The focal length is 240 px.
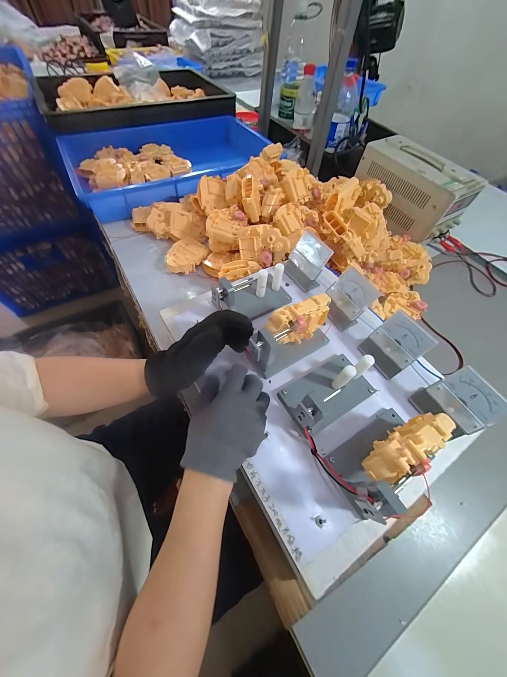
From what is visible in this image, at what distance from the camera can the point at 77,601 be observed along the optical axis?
194 millimetres

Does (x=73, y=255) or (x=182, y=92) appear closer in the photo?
(x=182, y=92)

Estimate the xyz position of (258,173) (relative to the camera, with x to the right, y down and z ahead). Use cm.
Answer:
(1.2, -38.0, 56.0)

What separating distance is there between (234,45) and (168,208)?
158.5 cm

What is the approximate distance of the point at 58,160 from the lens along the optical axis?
969mm

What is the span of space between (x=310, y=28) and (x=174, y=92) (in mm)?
579

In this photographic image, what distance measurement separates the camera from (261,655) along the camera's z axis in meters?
0.699

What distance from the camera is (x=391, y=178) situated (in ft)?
1.933

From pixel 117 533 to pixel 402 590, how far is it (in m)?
0.353

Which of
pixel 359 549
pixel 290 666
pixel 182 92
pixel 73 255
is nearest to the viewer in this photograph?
pixel 359 549

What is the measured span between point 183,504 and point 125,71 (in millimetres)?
1385

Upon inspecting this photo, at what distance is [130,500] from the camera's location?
0.356 m

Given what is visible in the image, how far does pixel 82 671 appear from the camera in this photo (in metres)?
0.181

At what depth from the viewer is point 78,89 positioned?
31.10 inches

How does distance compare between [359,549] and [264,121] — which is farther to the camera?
[264,121]

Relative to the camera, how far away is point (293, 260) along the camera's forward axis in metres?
0.424

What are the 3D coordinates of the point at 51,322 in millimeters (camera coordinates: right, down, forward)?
(-931, -72, 1124)

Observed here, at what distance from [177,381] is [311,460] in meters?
0.195

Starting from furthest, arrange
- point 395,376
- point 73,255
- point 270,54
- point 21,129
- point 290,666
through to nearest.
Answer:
point 73,255, point 21,129, point 270,54, point 290,666, point 395,376

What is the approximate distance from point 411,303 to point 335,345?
0.784ft

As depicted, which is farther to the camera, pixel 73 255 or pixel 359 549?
pixel 73 255

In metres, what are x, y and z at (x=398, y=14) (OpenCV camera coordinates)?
(0.705, -1.569, 1.182)

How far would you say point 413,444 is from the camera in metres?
0.231
